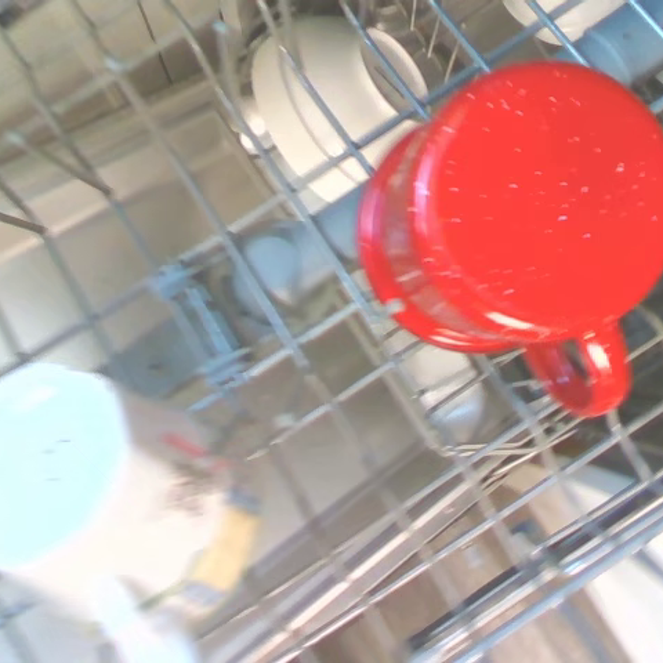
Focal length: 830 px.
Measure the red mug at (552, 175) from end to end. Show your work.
Real size ≈ 10.4 cm
Opposite edges: (466, 351), (602, 73)
Size in pixels = √((602 − 466)² + (351 − 73)²) = 309 px
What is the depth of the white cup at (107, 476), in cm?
22.7
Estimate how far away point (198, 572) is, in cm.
26.1
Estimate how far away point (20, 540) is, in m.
0.22
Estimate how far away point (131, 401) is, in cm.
24.4
